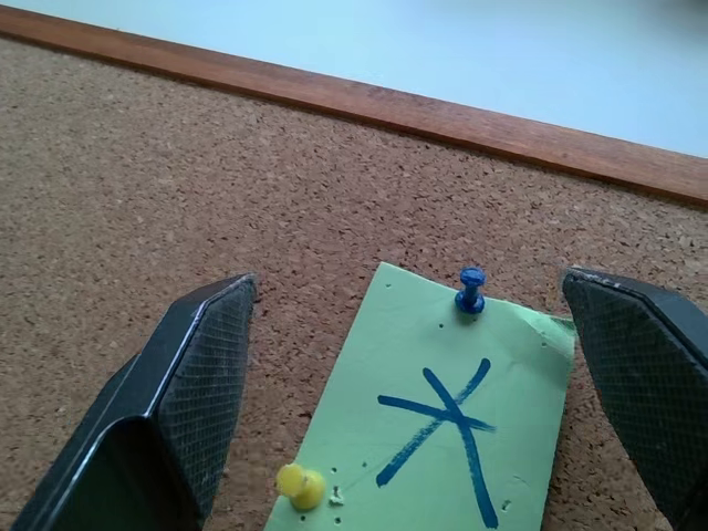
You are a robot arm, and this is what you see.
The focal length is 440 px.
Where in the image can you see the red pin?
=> I can't find the red pin in this picture.
Check whether the camera can see a blue pin. (Y/N)
=> Y
Which is further off, point (33, 151) or the green note located at (441, 425)?
=> Point (33, 151) is further.
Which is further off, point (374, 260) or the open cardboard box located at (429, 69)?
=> This photo doesn't show any open cardboard box.
Of the two, point (332, 430) and point (633, 145), which is closest to the camera?
=> Point (332, 430) is closer.
What's the distance from my viewpoint to the yellow pin?
=> About 8.3 cm from the camera.
